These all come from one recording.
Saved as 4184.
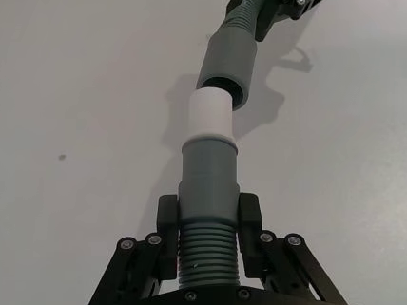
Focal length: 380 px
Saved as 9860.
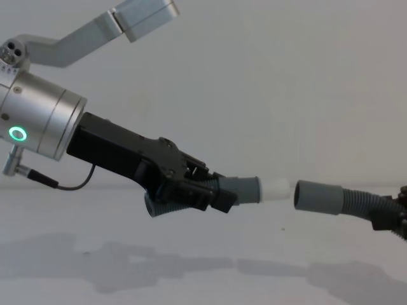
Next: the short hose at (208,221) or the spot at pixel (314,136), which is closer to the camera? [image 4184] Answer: the short hose at (208,221)
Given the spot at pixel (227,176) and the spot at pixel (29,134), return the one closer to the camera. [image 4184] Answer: the spot at pixel (227,176)
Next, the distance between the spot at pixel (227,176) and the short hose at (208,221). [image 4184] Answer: about 2 centimetres
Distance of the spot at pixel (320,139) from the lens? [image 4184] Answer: about 29 centimetres
